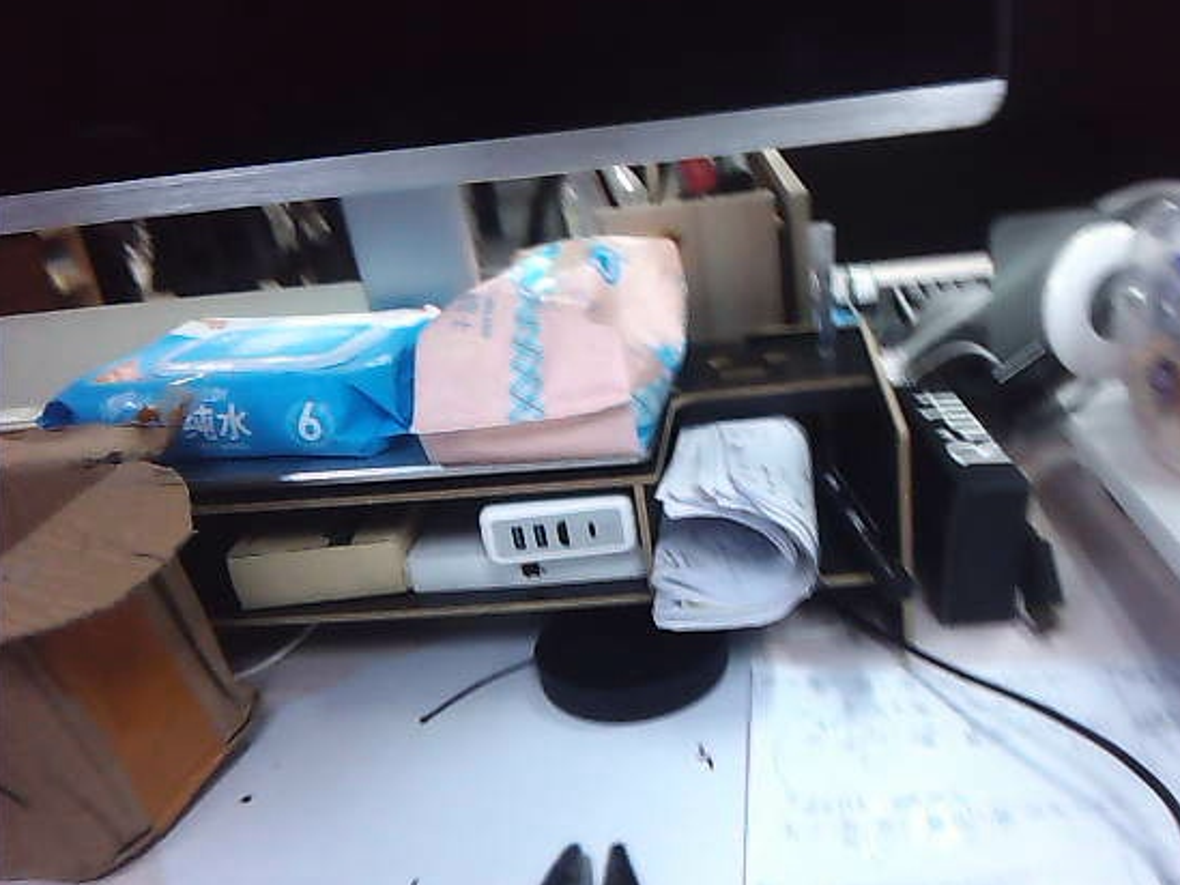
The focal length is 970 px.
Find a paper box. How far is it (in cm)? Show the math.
Pixel: (80, 677)
Endpoints: (125, 465), (125, 862)
Size in the image = 862 - 465 = 397 px
Physical size ≈ 16.7 cm
Distance = focal length · physical size / size in the image = 970 · 16.7 / 397 = 40.8 cm
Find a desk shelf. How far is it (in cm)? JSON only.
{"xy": [854, 426], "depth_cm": 57.5}
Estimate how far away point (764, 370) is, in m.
0.58
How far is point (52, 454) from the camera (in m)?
0.44
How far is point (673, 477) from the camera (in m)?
0.47
